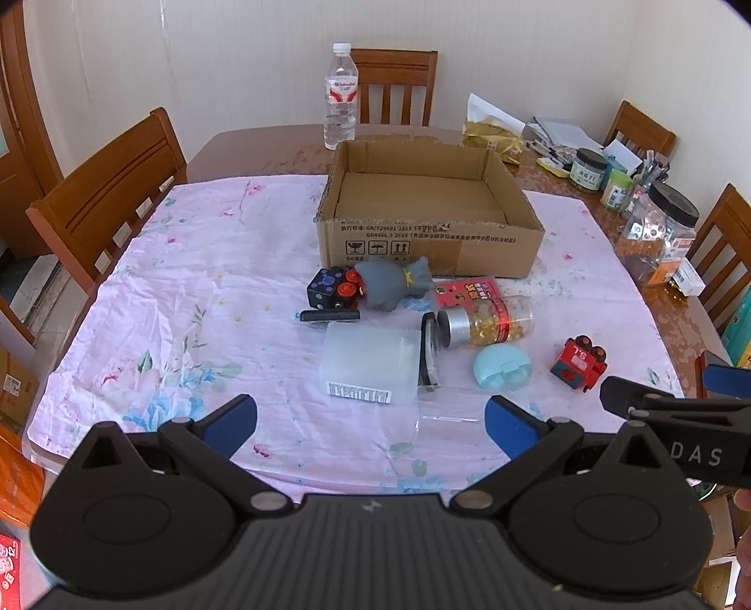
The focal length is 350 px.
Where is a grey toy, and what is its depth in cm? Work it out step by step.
Location: (387, 282)
Opposite edges: (364, 290), (429, 272)
Size in pixels = √((429 − 364)² + (290 − 272)²) = 67 px
True size ≈ 6.9 cm
Depth = focal length × true size / size in pixels = 350 × 6.9 / 67 = 36.0 cm
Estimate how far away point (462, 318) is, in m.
0.313
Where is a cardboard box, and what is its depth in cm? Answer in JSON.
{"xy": [402, 200], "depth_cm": 49.4}
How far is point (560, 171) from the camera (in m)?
0.624
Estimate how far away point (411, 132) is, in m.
0.725
